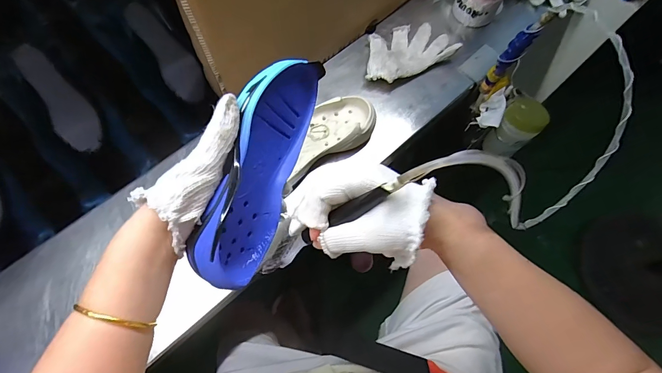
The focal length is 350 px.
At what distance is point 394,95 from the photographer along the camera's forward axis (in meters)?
0.623

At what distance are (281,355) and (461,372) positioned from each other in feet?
0.956

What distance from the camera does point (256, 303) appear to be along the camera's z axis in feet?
3.615

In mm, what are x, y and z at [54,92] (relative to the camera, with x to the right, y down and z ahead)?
(-474, -161, 600)

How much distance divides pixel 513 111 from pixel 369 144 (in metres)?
0.290

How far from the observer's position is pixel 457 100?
2.150 feet

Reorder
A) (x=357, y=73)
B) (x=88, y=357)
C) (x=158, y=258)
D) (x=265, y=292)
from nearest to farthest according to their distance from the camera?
(x=88, y=357) → (x=158, y=258) → (x=357, y=73) → (x=265, y=292)

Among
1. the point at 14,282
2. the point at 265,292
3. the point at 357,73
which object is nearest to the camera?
the point at 14,282

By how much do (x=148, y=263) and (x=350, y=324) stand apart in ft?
3.104

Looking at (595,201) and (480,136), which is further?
(595,201)

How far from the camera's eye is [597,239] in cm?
142.7

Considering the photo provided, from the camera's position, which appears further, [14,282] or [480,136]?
[480,136]

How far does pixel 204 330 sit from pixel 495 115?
1.004 meters

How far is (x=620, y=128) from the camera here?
0.426 metres

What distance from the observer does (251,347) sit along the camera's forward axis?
61.2cm

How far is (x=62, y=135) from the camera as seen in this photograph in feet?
1.967

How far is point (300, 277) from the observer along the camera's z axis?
114.5 cm

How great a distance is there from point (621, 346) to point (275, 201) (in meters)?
0.318

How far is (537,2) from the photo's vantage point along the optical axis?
0.709 meters

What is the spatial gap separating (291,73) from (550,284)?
0.305m

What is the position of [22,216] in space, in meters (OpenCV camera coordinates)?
(-0.499, 0.049, 0.568)

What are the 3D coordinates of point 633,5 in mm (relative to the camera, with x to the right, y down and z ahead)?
(603, -360, 700)

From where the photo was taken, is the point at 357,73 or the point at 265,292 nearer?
the point at 357,73
